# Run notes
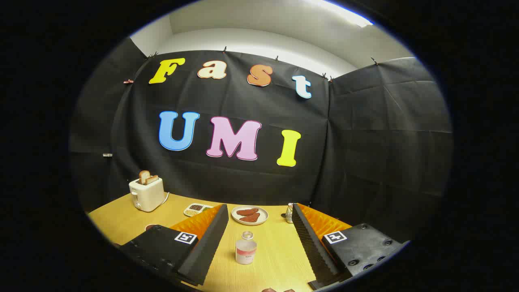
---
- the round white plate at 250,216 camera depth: 61.9cm
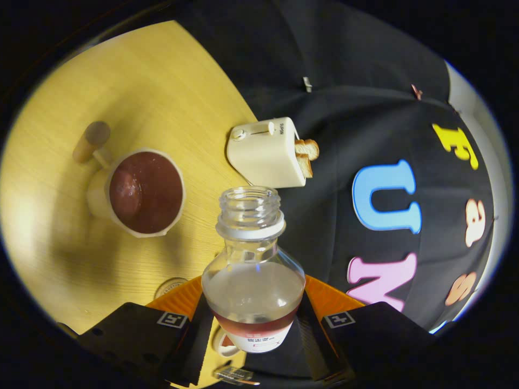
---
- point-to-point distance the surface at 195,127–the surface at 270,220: 34.4cm
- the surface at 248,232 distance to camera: 8.0cm
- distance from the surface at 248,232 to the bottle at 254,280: 3.3cm
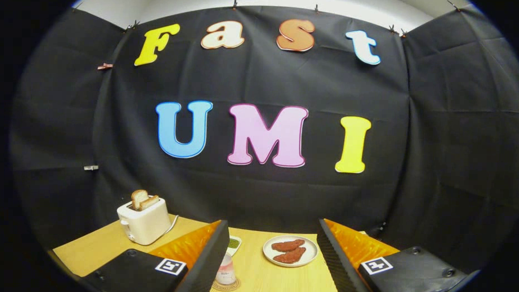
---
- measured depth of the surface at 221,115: 80.7cm
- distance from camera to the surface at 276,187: 79.4cm
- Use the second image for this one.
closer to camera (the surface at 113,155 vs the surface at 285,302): the surface at 285,302
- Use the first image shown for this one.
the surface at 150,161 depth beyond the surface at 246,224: 18.8cm
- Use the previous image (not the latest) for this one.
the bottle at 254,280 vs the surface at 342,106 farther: the surface at 342,106
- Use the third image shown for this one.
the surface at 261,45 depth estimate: 77.3cm
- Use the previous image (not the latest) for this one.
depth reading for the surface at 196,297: 9.1cm
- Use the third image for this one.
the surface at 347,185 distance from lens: 76.2cm
